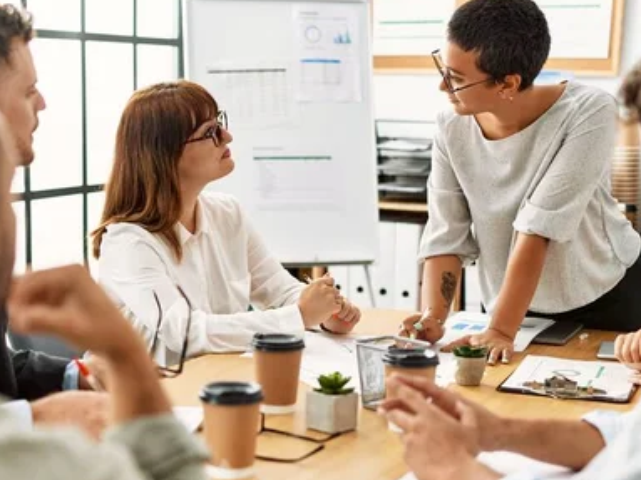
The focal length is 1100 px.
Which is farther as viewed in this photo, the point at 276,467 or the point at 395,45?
the point at 395,45

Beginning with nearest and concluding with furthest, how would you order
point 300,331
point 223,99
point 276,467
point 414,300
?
point 276,467, point 300,331, point 223,99, point 414,300

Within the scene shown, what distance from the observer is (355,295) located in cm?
493

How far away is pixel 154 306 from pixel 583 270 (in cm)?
105

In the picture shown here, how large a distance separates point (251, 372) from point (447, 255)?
845 millimetres

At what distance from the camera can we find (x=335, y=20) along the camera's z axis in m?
3.91

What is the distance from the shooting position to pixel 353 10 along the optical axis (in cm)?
393

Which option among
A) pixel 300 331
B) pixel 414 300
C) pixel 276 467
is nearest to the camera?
pixel 276 467

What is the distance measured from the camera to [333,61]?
12.8 ft

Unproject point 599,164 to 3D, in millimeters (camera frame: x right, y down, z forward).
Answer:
(657, -177, 2582)

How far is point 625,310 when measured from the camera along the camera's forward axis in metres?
2.73

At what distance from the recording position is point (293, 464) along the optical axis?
61.2 inches

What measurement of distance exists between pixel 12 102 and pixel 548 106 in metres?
1.33

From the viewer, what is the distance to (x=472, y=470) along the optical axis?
1382 mm

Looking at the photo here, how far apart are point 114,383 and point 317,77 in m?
2.94

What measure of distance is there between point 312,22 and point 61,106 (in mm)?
1009

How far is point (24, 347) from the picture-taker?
7.82 ft

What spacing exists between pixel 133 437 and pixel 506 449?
690 millimetres

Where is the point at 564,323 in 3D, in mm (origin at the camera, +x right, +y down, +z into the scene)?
(583, 200, 2615)

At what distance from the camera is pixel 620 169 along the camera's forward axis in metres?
4.33

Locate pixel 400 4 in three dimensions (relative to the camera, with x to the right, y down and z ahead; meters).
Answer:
(0.36, -1.07, 4.97)

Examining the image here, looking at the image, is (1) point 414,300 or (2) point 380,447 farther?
(1) point 414,300

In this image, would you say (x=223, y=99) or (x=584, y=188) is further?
(x=223, y=99)
